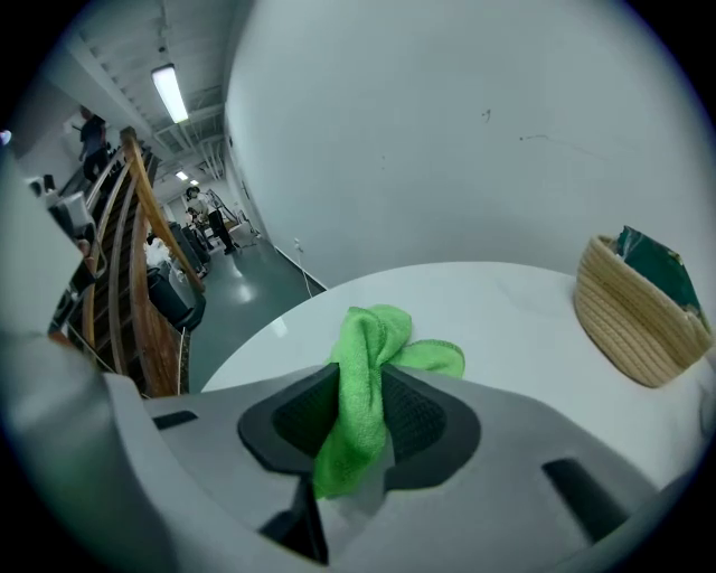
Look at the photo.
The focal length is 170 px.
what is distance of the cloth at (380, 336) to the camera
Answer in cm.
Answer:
Maybe 12 cm.
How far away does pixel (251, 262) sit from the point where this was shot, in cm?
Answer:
It's roughly 213 cm from the lens.
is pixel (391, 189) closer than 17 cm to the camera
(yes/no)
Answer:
No
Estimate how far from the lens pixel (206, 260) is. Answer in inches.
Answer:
Approximately 97 in.
